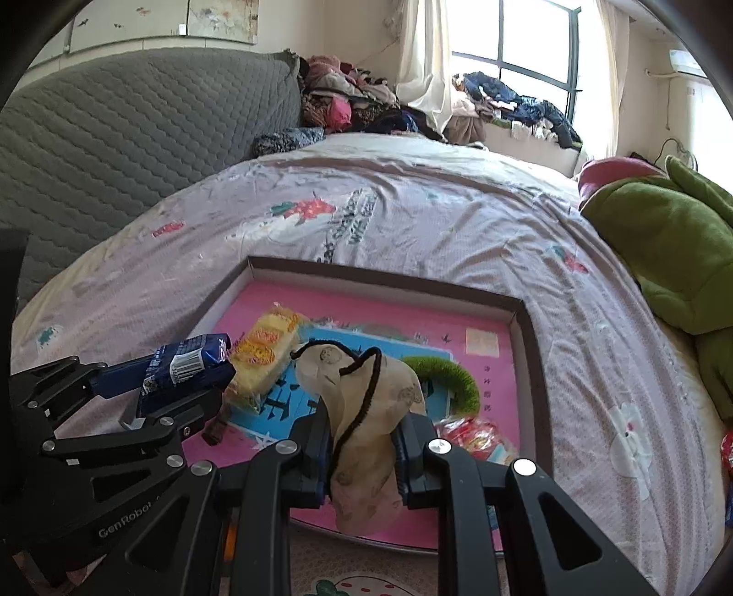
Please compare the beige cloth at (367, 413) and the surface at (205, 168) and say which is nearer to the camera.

the beige cloth at (367, 413)

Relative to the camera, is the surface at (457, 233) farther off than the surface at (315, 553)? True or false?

true

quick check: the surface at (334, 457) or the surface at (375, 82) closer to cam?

the surface at (334, 457)

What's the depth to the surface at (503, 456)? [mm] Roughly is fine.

119 mm

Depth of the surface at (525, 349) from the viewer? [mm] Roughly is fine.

217 mm

